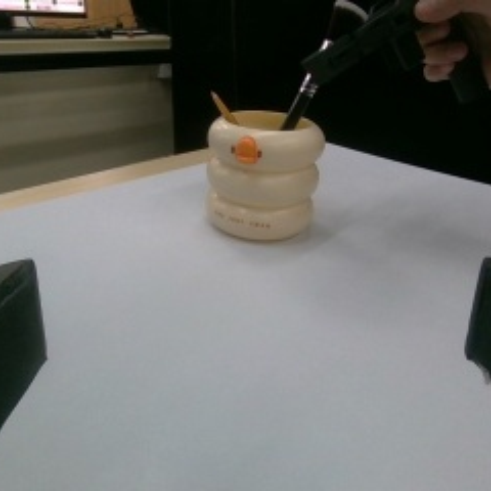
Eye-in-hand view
Seen from the camera, the cup located at (260, 168) lies at a depth of 14.3 inches.
The cup located at (260, 168) has a width of 3.8 inches.
